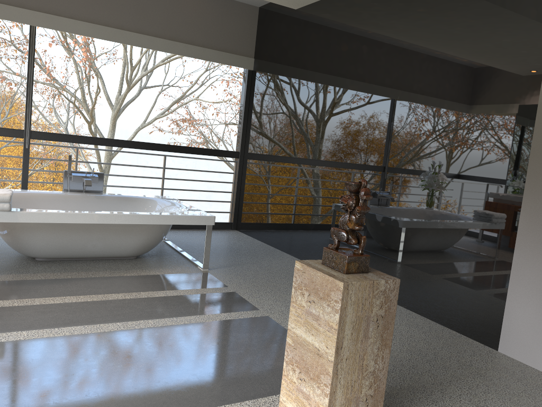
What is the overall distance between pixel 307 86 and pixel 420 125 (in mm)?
1747

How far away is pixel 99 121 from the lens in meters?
7.00

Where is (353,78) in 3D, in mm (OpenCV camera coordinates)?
(785, -1143, 4474)

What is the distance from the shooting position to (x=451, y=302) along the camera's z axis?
341cm

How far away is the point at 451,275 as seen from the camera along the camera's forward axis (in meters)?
3.43

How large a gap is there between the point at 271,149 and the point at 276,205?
0.71m

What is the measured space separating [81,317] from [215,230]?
3471mm

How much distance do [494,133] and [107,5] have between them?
4.33m

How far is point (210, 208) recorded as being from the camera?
820 centimetres

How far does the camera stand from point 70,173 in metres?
4.87

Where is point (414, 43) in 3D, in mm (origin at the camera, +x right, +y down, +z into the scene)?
(1171, -1266, 3824)

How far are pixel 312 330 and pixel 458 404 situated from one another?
3.35 feet

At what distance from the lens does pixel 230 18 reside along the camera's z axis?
19.8ft

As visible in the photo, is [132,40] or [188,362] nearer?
[188,362]

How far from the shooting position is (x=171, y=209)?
4.77 metres

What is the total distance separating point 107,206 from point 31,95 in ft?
4.92

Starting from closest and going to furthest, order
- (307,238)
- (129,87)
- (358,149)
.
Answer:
(358,149) → (307,238) → (129,87)

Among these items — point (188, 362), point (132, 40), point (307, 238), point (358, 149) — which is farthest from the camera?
point (132, 40)

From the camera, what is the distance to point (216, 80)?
19031mm

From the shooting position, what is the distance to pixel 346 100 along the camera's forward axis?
454 cm

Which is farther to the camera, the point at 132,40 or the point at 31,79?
the point at 132,40

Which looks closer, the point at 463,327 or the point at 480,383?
the point at 480,383

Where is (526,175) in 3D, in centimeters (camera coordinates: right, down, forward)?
(162, -15, 297)
